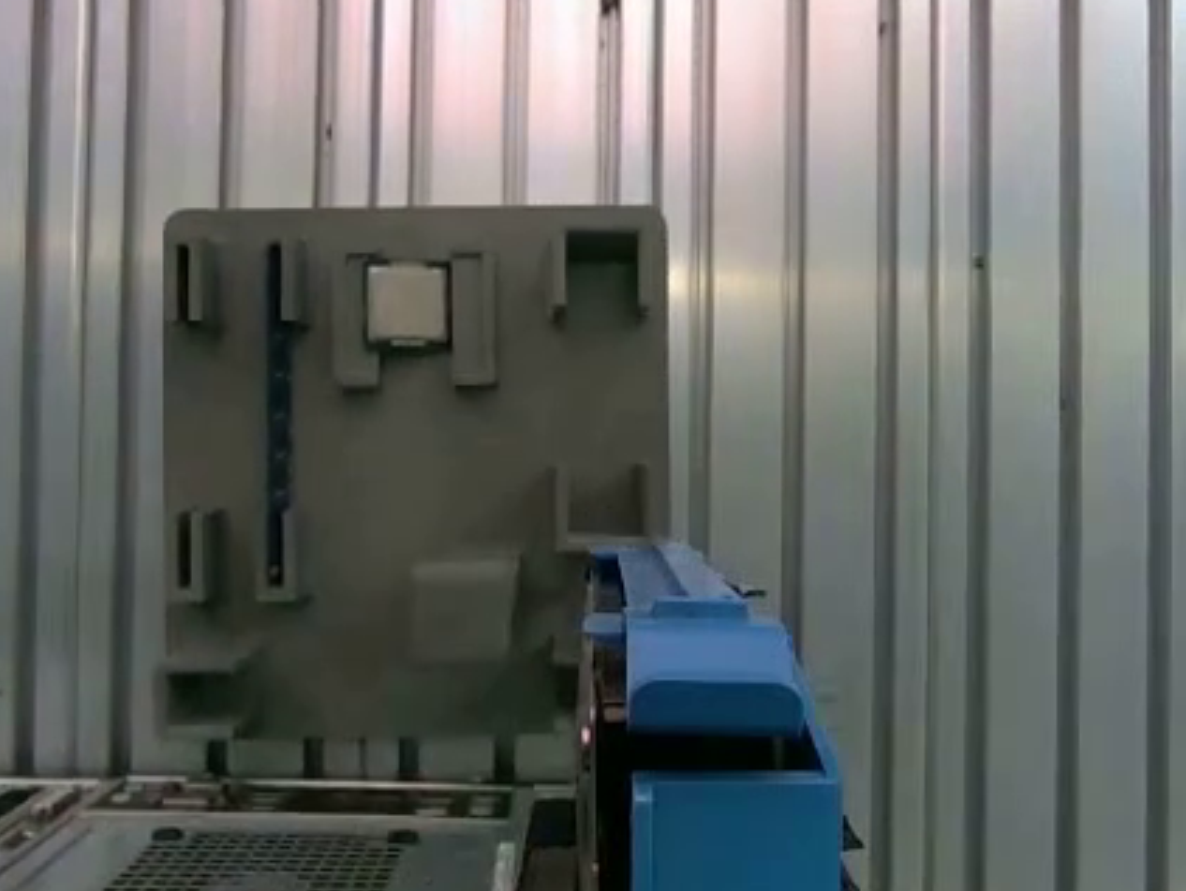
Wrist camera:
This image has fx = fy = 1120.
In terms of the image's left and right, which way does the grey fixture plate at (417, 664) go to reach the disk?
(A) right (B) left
A
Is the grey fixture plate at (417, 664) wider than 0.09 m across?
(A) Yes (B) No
A
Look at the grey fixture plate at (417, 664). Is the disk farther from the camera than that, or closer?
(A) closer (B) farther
A
